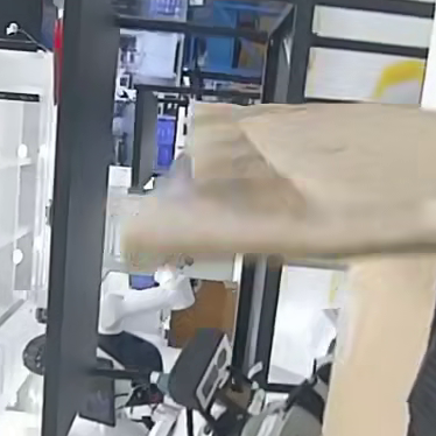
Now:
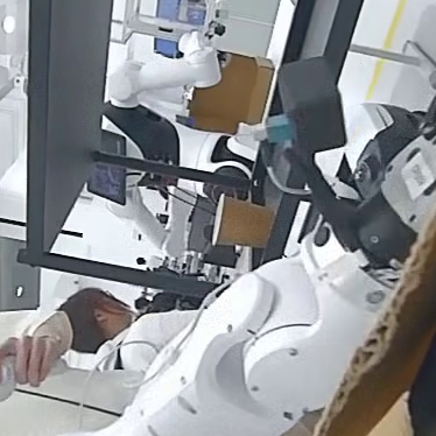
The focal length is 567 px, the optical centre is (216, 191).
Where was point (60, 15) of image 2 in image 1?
[69, 256]
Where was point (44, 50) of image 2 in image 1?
[58, 282]
